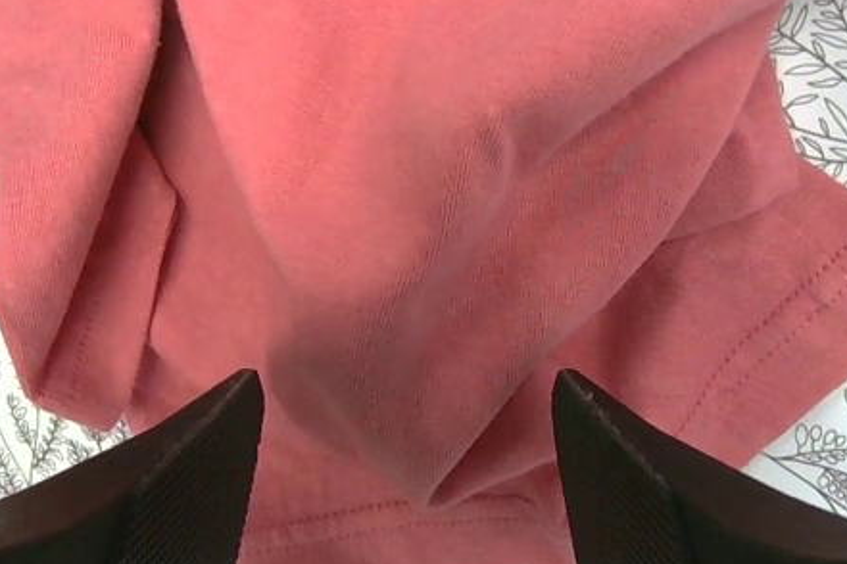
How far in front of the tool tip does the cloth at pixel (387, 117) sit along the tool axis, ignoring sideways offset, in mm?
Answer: Roughly 32 mm
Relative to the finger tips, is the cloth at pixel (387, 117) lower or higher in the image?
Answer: Higher
